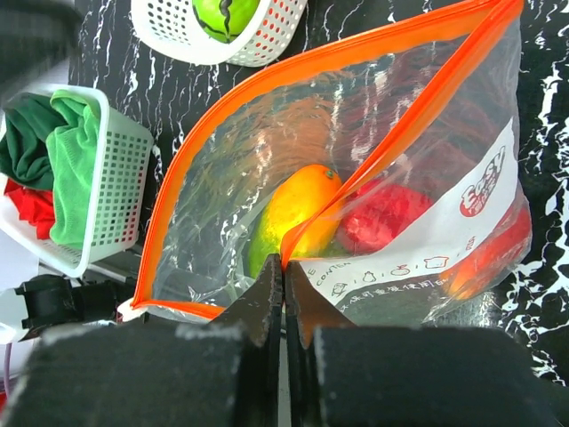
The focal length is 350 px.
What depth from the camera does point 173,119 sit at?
0.53 metres

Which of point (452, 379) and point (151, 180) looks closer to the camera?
point (452, 379)

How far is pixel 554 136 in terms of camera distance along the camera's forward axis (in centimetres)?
27.6

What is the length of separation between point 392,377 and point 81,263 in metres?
0.53

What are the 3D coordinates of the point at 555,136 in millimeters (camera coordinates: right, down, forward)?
(214, -65, 276)

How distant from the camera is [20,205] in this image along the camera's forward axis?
60.6cm

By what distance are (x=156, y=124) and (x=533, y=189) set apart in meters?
0.51

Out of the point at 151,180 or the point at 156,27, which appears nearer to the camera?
the point at 156,27

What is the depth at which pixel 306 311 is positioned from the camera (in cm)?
8.4

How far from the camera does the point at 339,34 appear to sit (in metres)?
0.38

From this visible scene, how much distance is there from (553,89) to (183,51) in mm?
361

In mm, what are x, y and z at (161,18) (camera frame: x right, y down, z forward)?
(-171, -269, 465)

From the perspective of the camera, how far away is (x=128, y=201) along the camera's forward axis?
52.8 cm

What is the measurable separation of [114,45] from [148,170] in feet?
0.85

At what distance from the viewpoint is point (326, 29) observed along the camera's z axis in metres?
0.39

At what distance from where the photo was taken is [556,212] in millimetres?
276

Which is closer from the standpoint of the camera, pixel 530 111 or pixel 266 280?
pixel 266 280
